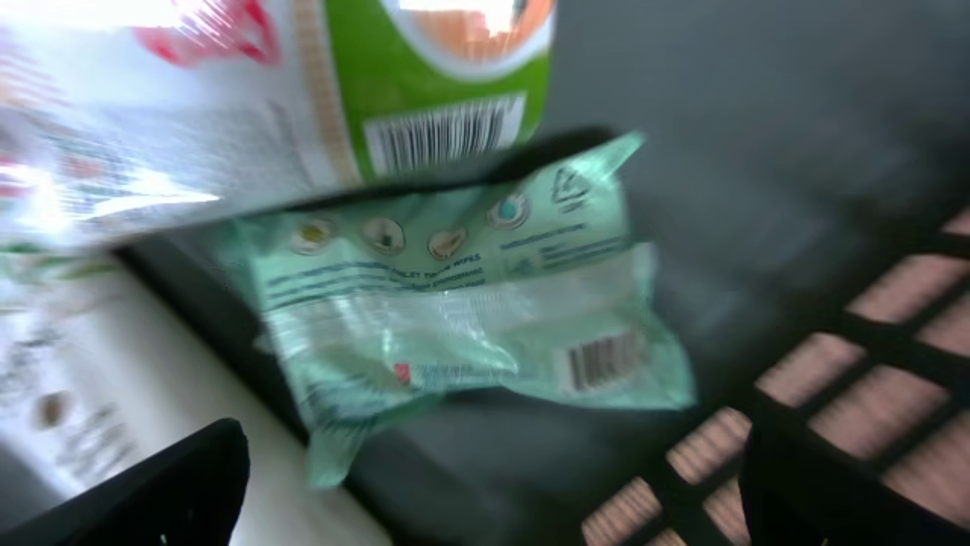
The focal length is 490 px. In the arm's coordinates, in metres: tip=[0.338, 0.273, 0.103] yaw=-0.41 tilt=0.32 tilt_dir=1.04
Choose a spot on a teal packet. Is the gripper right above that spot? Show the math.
Teal packet: pixel (429, 294)
Spot straight below the gripper: (478, 369)
Error right in the image ≈ -0.015 m
Error up in the image ≈ 0.021 m
Image right, in the arm's axes = (cos(yaw), sin(yaw)) = (cos(-0.41), sin(-0.41)) = (0.917, -0.399)
Image up, in the arm's axes = (-sin(yaw), cos(yaw)) = (0.399, 0.917)
Move = error right · image right + error up · image up = -0.015 · (0.917, -0.399) + 0.021 · (0.399, 0.917) = (-0.005, 0.025) m
New position = tip + move = (0.338, 0.273) + (-0.005, 0.025) = (0.333, 0.298) m
Distance to move = √((-0.005)² + 0.025²) = 0.025 m
Lined up (within 0.02 m)? 0.025 ≥ 0.02, so no
